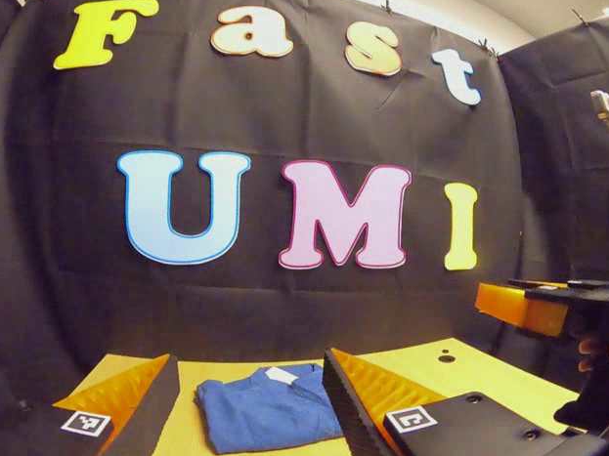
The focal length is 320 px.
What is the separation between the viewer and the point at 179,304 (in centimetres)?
67.3

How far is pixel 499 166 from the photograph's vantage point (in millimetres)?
972

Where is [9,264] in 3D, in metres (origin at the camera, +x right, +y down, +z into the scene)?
(-0.676, 0.104, 0.480)

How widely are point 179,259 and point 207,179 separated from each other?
223 millimetres

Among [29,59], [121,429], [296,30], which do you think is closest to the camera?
[121,429]

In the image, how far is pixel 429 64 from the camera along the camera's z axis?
887 mm

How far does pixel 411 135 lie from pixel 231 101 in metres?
0.523

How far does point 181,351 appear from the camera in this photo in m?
0.678

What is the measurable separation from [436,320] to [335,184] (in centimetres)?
61.1

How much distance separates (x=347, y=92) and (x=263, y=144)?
0.301 m

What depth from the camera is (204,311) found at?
2.284ft

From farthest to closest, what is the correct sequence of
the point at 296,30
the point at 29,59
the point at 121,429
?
the point at 296,30
the point at 29,59
the point at 121,429

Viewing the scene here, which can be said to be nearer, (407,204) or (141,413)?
(141,413)

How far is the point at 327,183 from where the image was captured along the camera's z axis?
78.0 centimetres

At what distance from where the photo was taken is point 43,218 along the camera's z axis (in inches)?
21.12

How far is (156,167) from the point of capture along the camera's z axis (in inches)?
25.17

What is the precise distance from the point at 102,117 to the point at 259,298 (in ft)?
2.091

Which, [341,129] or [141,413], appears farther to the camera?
[341,129]

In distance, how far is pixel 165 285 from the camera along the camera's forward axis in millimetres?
659

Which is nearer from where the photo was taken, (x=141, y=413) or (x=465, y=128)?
(x=141, y=413)

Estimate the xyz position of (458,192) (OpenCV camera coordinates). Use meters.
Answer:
(0.504, -0.123, 0.919)

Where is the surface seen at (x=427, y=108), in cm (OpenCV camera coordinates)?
(40.8, -41.7, 87.5)

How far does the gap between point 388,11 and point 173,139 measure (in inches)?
37.58
